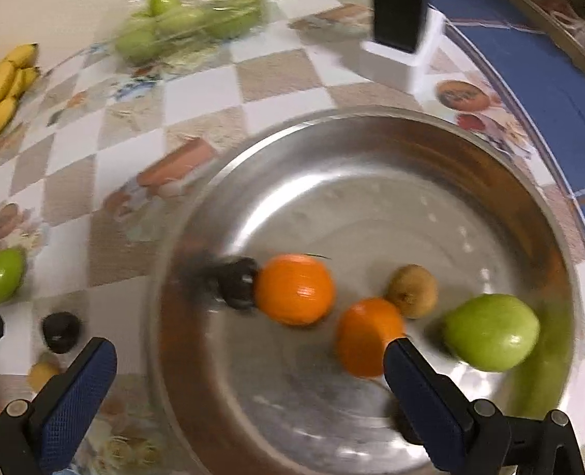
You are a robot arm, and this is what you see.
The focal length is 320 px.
Tell me by how much point (36, 46) is farther from the camera than point (175, 345). Measure in m. 0.147 m
Tell me by how much point (474, 251) is farther from the camera than point (273, 305). Measure in m. 0.027 m
Tell me by how much point (263, 232) is farther from the camera than point (428, 358). Measure in m. 0.034 m
How far does point (428, 358) sit from point (263, 232) (m)? 0.115 m
Depth reading at point (49, 370) (m)? 0.146 m
Find the distance between point (36, 46) and point (474, 251). Measure in m. 0.571 m
